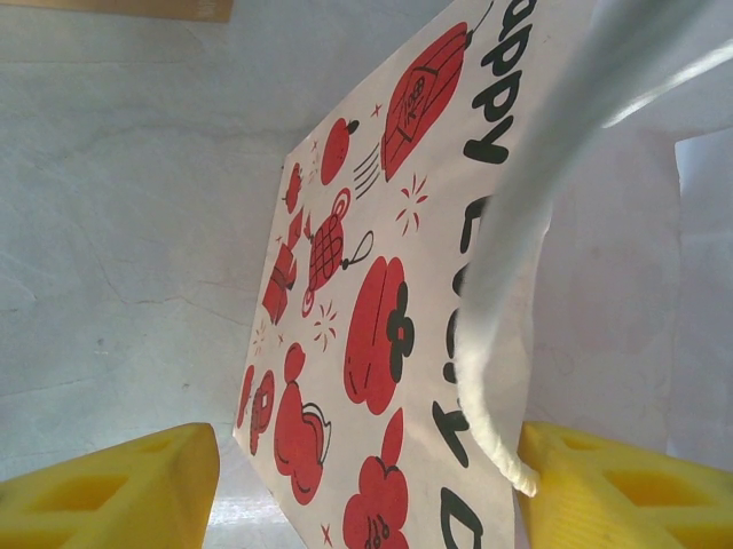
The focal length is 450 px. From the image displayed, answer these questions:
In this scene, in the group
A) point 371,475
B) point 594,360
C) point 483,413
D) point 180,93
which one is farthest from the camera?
point 180,93

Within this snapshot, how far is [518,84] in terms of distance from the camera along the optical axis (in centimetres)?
11.1

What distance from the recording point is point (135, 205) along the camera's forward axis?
29.7cm

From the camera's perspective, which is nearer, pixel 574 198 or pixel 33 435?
pixel 574 198

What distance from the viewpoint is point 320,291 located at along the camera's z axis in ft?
0.71

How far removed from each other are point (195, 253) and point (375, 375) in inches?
8.02

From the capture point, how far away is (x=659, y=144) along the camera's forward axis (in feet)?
0.64

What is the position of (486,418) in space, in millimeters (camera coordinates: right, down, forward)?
(26, 30, 93)

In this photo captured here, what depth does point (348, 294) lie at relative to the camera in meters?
0.19

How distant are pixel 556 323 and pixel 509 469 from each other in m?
0.17

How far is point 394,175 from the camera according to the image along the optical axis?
0.556 ft

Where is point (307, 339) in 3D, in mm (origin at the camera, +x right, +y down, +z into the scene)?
(-25, 30, 216)

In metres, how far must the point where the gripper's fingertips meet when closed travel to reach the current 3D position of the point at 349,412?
0.07

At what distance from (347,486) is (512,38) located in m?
0.15

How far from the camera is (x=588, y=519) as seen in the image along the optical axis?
0.210 ft

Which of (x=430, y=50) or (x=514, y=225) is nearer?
(x=514, y=225)

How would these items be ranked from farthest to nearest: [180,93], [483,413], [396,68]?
1. [180,93]
2. [396,68]
3. [483,413]

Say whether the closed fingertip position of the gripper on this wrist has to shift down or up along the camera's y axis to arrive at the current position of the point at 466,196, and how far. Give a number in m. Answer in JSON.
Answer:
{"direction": "up", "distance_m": 0.056}

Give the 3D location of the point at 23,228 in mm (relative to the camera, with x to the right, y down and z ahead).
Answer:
(-204, -29, 270)

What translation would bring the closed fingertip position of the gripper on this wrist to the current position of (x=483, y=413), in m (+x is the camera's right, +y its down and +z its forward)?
(0.025, -0.006, 0.001)

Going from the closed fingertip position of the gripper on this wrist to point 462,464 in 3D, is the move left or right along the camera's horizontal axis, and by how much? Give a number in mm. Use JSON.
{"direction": "right", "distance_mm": 23}

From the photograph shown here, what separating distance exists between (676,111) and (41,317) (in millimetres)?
351

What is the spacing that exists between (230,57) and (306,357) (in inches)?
9.51

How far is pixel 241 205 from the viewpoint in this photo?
326mm

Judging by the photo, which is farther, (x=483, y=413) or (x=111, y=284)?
(x=111, y=284)

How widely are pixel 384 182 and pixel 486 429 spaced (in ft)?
0.36

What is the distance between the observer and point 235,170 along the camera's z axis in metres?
0.33
